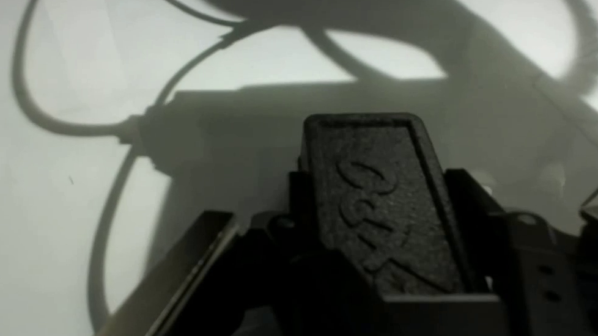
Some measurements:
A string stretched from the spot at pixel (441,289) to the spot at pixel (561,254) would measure 4cm.
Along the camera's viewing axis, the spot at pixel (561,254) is 10cm out.
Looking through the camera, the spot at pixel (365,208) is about 15cm away.
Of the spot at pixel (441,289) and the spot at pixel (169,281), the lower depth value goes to the spot at pixel (169,281).
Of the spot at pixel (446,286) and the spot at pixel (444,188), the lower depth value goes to the spot at pixel (446,286).
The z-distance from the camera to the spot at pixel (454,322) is 9cm.
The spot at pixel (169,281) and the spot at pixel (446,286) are 8cm apart.
